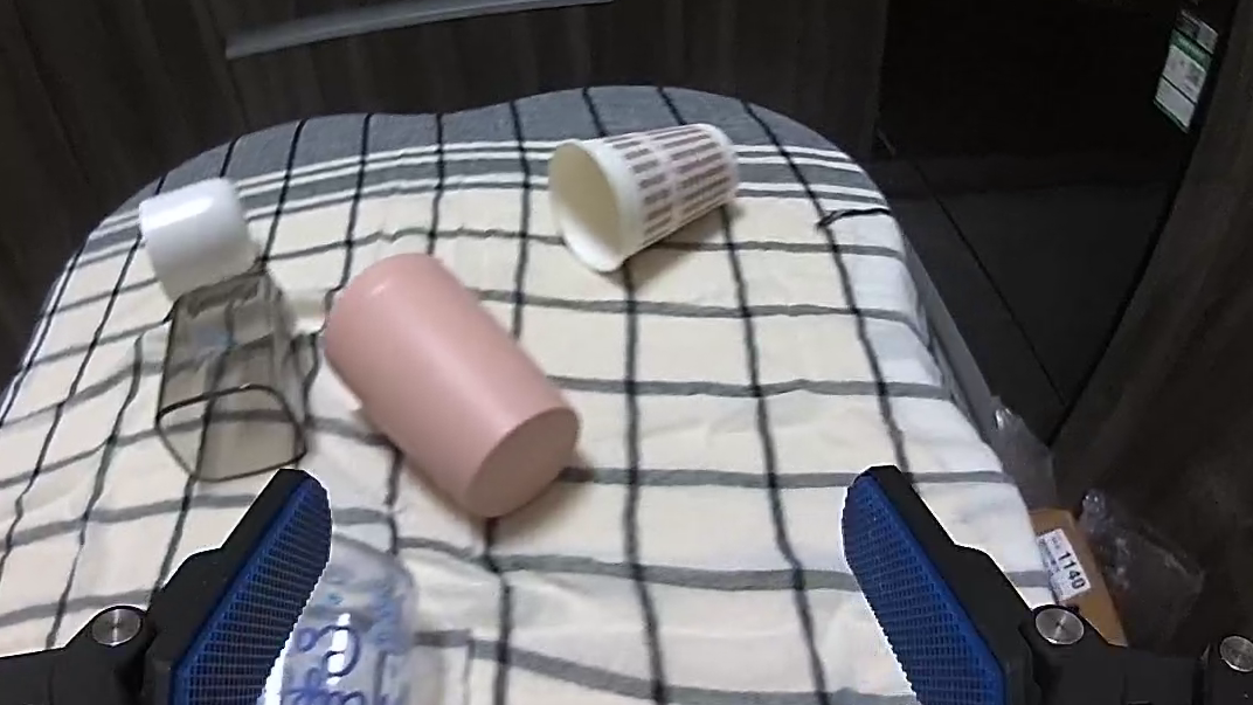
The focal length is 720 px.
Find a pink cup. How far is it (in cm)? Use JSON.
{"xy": [454, 396], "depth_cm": 27.2}
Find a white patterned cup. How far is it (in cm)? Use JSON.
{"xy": [646, 192], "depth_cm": 37.2}
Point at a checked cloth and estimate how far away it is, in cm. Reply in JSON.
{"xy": [693, 648], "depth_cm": 24.0}
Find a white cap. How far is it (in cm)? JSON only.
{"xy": [193, 223], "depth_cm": 38.9}
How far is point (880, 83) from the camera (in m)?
1.017
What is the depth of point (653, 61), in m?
1.033
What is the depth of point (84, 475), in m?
0.313
